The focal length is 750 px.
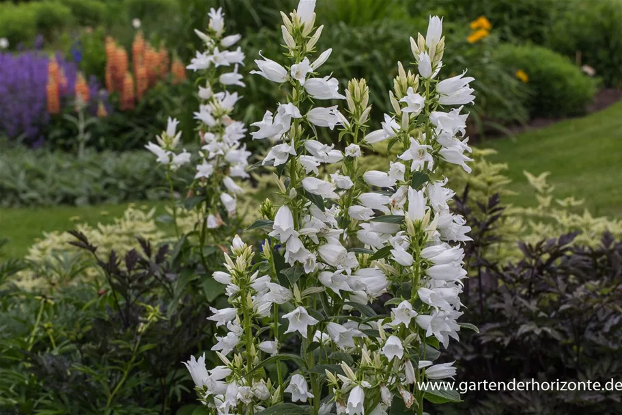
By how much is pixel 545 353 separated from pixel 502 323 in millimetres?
312

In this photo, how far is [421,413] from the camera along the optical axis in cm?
168

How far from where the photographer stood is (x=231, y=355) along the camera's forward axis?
8.29ft

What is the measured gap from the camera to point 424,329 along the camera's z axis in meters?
1.64

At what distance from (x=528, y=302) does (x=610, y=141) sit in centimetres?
570

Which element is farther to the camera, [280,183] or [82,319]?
[82,319]

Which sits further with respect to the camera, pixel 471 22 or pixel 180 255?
pixel 471 22

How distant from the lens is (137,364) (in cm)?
266

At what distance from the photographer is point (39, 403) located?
2803mm

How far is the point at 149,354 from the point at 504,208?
1.48 metres

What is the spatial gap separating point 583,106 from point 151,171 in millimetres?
5394

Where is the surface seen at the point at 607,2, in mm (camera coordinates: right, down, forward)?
(4332, -2995, 10977)

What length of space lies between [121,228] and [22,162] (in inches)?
132

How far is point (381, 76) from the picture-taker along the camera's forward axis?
24.3 ft

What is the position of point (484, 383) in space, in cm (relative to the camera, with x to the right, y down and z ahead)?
(63, 64, 274)

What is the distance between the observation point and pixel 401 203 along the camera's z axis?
1.71m

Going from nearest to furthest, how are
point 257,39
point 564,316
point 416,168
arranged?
point 416,168 < point 564,316 < point 257,39

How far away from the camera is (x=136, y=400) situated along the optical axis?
286 centimetres

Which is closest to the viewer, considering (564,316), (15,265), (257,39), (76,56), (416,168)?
(416,168)

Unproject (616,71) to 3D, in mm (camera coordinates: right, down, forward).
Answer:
(4198, -1865, 10305)

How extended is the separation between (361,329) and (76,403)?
1.34 meters

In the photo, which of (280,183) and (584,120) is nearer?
(280,183)

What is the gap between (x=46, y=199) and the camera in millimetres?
6527
